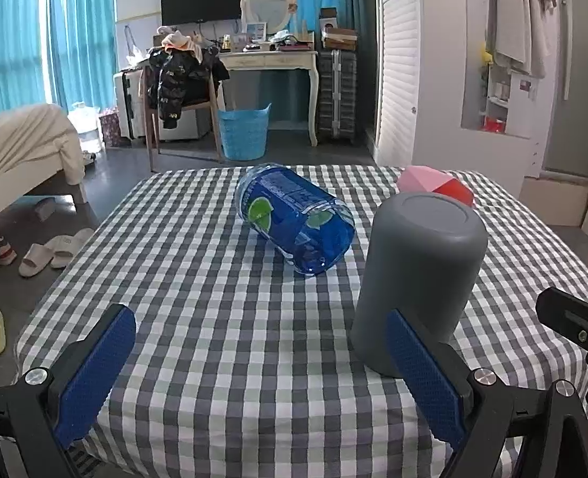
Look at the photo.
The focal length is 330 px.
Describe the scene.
A table with a black-and-white checked cloth holds a grey cylinder, a shiny blue object lying down and something red behind. Beyond it is a room with a bed, a chair piled with clothes, a cluttered desk and bright blue curtains.

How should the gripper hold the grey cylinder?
Gently around its sides, keeping it upright.

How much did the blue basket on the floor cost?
The photo can't tell me what the basket cost.

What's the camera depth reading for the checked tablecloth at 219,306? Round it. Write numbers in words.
ten inches

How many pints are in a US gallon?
There are eight US pints in a US gallon.

